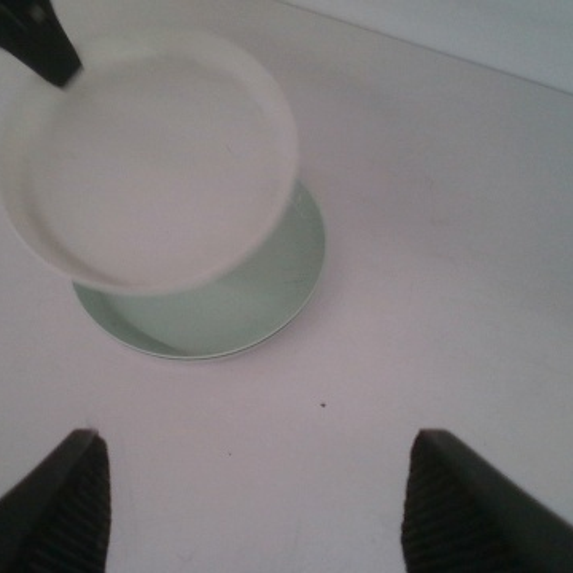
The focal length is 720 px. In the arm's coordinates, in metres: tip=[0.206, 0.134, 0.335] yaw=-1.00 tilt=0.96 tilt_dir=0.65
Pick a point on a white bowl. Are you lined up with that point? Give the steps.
White bowl: at (156, 175)
Spot straight below the gripper: below the image
Offset right in the image ≈ -0.071 m
Offset up in the image ≈ 0.269 m
Image right, in the arm's axes = (cos(yaw), sin(yaw)) = (cos(-1.00), sin(-1.00)) = (0.540, -0.841)
Image up, in the arm's axes = (-sin(yaw), cos(yaw)) = (0.841, 0.540)
Move = offset right × image right + offset up × image up = -0.071 × (0.540, -0.841) + 0.269 × (0.841, 0.540) = (0.188, 0.205) m
Target = tip + move = (0.206, 0.134) + (0.188, 0.205) = (0.394, 0.339) m
Distance to move = √(0.188² + 0.205²) = 0.278 m
Lined up (within 0.02 m)? 0.278 ≥ 0.02, so no
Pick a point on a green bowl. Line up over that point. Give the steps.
Green bowl: at (258, 303)
Spot straight below the gripper: below the image
Offset right in the image ≈ -0.013 m
Offset up in the image ≈ 0.234 m
Image right, in the arm's axes = (cos(yaw), sin(yaw)) = (cos(-1.00), sin(-1.00)) = (0.540, -0.841)
Image up, in the arm's axes = (-sin(yaw), cos(yaw)) = (0.841, 0.540)
Move = offset right × image right + offset up × image up = -0.013 × (0.540, -0.841) + 0.234 × (0.841, 0.540) = (0.190, 0.137) m
Target = tip + move = (0.206, 0.134) + (0.190, 0.137) = (0.396, 0.271) m
Distance to move = √(0.190² + 0.137²) = 0.234 m
Lined up before the move (within 0.02 m)? 0.234 ≥ 0.02, so no
